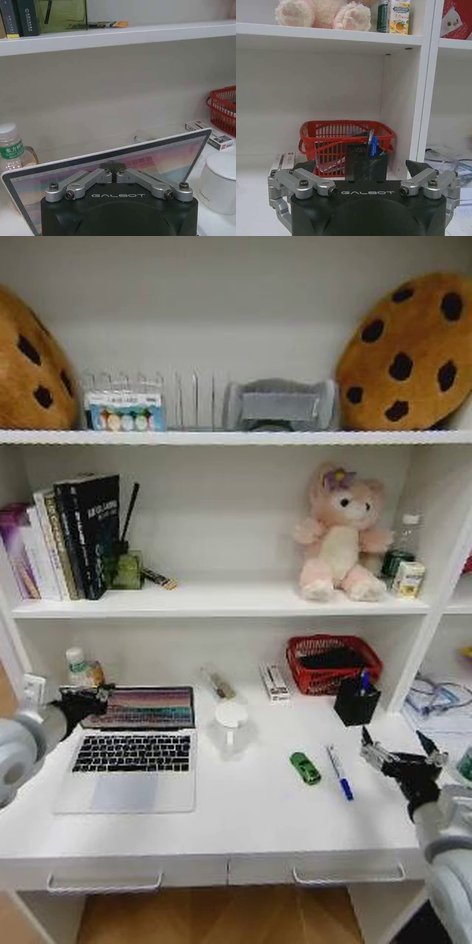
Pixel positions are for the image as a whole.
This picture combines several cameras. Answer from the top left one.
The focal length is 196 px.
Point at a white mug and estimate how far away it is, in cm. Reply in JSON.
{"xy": [226, 183], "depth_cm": 36.4}
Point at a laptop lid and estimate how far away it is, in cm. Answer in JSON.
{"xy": [91, 165], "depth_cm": 25.7}
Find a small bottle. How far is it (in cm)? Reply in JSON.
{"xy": [9, 145], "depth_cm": 34.4}
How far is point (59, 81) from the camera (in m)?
0.534
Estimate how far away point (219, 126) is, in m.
0.677
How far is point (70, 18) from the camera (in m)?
0.362
